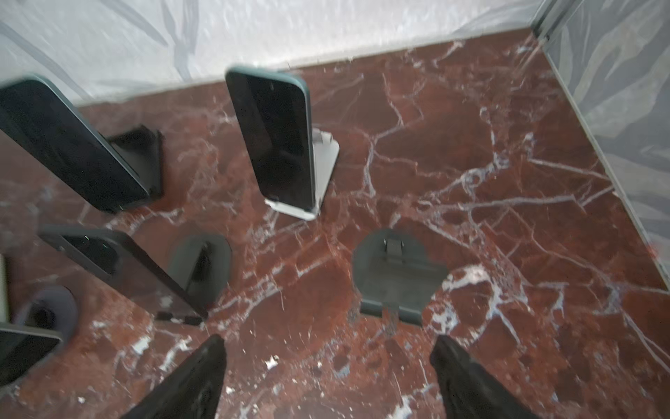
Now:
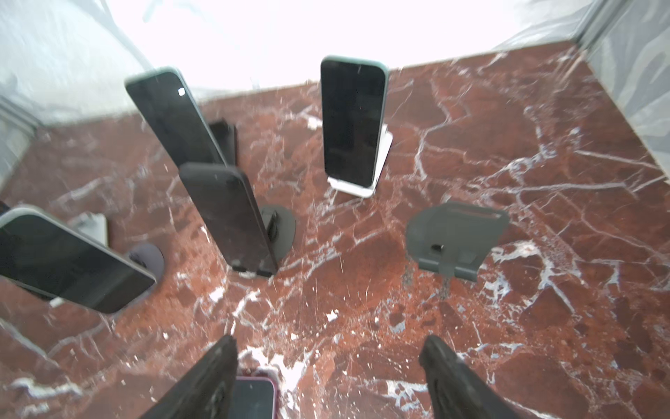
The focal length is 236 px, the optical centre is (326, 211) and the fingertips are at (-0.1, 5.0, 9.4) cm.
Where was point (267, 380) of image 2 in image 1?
out of view
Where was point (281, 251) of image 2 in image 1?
[214, 289]
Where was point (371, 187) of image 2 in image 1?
[313, 209]
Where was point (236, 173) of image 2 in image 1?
[110, 241]
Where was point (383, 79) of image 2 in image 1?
[302, 96]
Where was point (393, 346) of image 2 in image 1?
[336, 393]
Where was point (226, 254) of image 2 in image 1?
[142, 303]
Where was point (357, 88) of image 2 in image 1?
[272, 105]
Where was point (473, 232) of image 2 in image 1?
[414, 276]
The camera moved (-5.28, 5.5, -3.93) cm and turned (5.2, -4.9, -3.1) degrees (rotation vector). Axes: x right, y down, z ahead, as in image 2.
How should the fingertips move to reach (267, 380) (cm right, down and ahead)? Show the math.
Same point in image 1: out of view, so can't triangulate
Depth ≈ 25.7 cm
Right of the camera ≈ -6.4 cm
Down from the camera ≈ 17.2 cm
Offset = (right, down, depth) - fingertips = (-6.4, 17.2, 25.7) - (-0.1, 5.0, 9.4) = (-6.3, 12.2, 16.3) cm
Between the fingers? no
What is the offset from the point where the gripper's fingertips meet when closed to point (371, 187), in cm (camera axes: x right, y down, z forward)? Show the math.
Same point in image 1: (313, 209)
Lens distortion: small
With the camera's turn undone = (313, 209) rotated by (-5.2, 4.9, 3.1) degrees = (333, 230)
Shift in y = 230 - 187 = 43 px
Pixels from centre = 230 - 211 = 19 px
Depth = (focal length × move down - pixels from centre × move ahead) / shift = (236 × 5.5 - 19 × (-3.93)) / 43 = (1298 - (-74.67)) / 43 = 1372.67 / 43 = 31.9 cm
Right of the camera ≈ 6.1 cm
Down from the camera ≈ -3.0 cm
Offset = (right, down, depth) - fingertips = (6.1, -3.0, 31.9) - (-0.1, 5.0, 9.4) = (6.2, -8.0, 22.5) cm
Between the fingers? no
